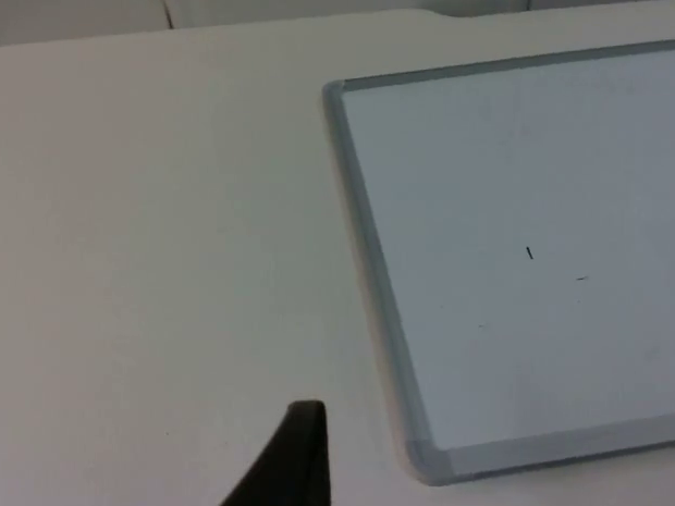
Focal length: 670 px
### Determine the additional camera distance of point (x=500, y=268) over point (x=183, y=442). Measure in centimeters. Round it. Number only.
8

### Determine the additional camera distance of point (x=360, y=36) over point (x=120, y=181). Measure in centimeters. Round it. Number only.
13

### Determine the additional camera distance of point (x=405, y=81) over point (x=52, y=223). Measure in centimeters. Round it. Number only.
11

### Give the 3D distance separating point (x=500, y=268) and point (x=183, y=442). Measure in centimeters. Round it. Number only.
25

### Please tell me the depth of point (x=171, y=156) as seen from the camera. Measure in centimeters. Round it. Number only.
57

